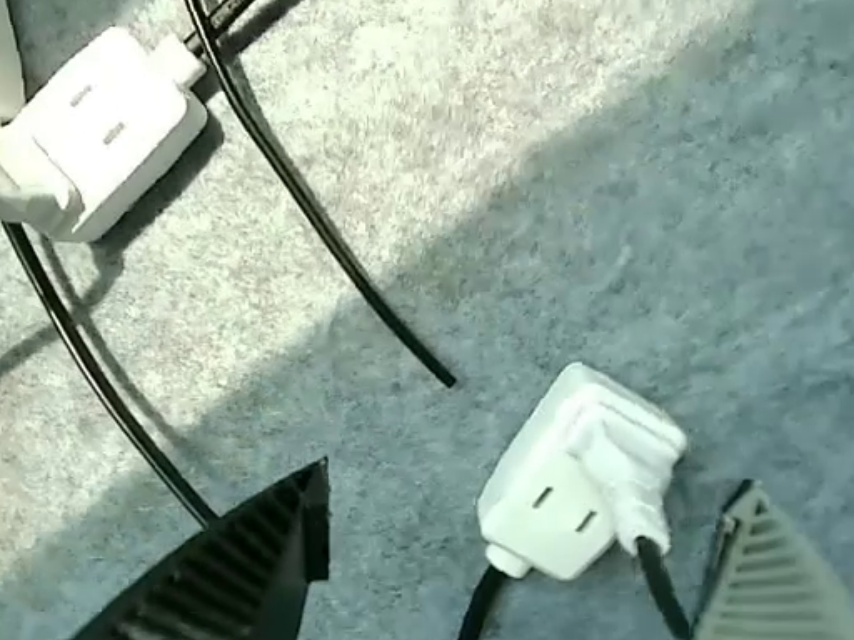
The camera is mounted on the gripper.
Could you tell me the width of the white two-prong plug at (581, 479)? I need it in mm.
Approx. 46 millimeters.

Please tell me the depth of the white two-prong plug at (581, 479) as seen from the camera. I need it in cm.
Approx. 19 centimeters.

